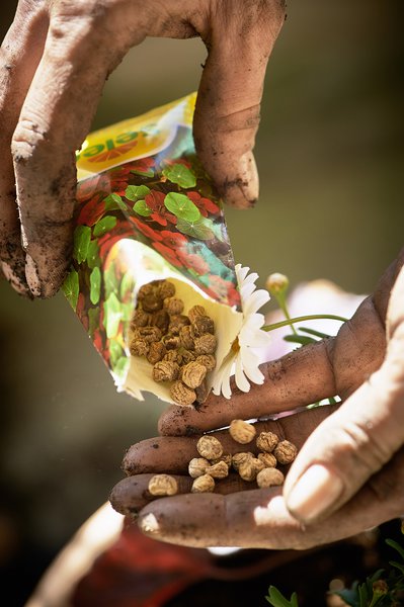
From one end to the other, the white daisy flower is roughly 43 millimetres.
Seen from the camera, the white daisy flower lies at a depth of 339 millimetres.
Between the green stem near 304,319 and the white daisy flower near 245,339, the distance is 36 millimetres.
